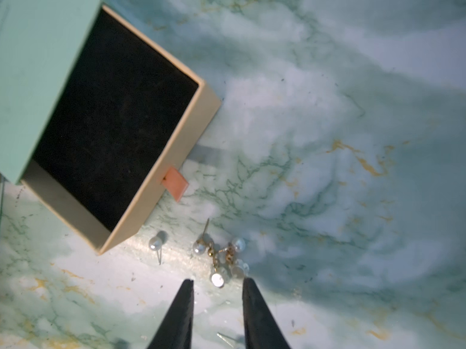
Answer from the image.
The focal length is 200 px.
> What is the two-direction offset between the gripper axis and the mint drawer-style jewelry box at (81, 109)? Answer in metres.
The alignment correction needed for the mint drawer-style jewelry box at (81, 109) in the end effector's frame is 0.064 m to the left and 0.072 m up.
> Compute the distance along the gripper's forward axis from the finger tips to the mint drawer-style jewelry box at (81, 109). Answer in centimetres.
Along the tool axis, the mint drawer-style jewelry box at (81, 109) sits beyond the tool tip by 3.7 cm.
